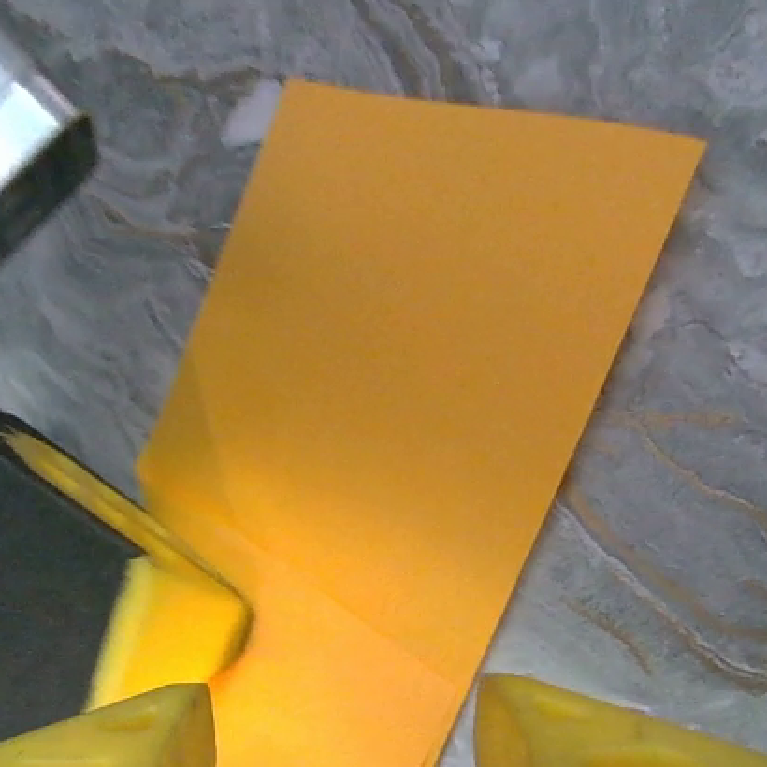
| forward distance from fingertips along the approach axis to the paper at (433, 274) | 7.9 centimetres. |
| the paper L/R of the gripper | Right. |
